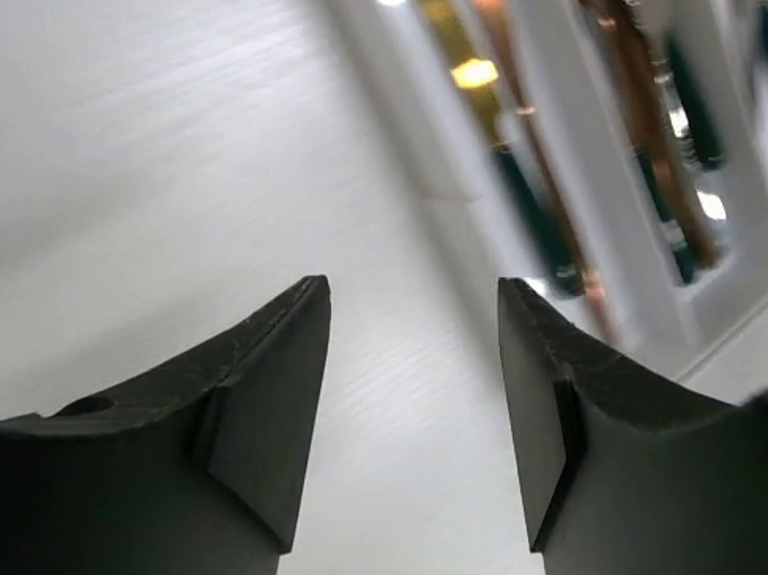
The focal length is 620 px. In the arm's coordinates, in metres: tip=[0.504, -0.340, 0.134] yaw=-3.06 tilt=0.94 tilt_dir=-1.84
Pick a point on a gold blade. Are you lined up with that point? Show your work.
Gold blade: pixel (477, 76)
Spot straight below the gripper: (302, 257)
Gap right in the image: about 0.075 m
Gap up in the image: about 0.077 m
Image right, in the arm's axes = (cos(yaw), sin(yaw)) = (cos(-3.06), sin(-3.06)) = (-0.997, -0.082)
Image up, in the arm's axes = (-sin(yaw), cos(yaw)) = (0.082, -0.997)
Move = gap right * image right + gap up * image up = 0.075 * (-0.997, -0.082) + 0.077 * (0.082, -0.997) = (-0.068, -0.083) m
Goal = tip + move = (0.504, -0.340) + (-0.068, -0.083) = (0.436, -0.423) m
Length of the move = sqrt((-0.068)^2 + (-0.083)^2) = 0.107 m
Lined up (within 0.02 m)? 0.107 >= 0.02, so no
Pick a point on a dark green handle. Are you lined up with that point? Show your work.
Dark green handle: pixel (540, 221)
Spot straight below the gripper: (302, 257)
Gap right in the image: about 0.107 m
Gap up in the image: about 0.013 m
Image right, in the arm's axes = (cos(yaw), sin(yaw)) = (cos(-3.06), sin(-3.06)) = (-0.997, -0.082)
Image up, in the arm's axes = (-sin(yaw), cos(yaw)) = (0.082, -0.997)
Move = gap right * image right + gap up * image up = 0.107 * (-0.997, -0.082) + 0.013 * (0.082, -0.997) = (-0.106, -0.022) m
Goal = tip + move = (0.504, -0.340) + (-0.106, -0.022) = (0.398, -0.362) m
Length of the move = sqrt((-0.106)^2 + (-0.022)^2) = 0.108 m
Lined up (within 0.02 m)? 0.108 >= 0.02, so no
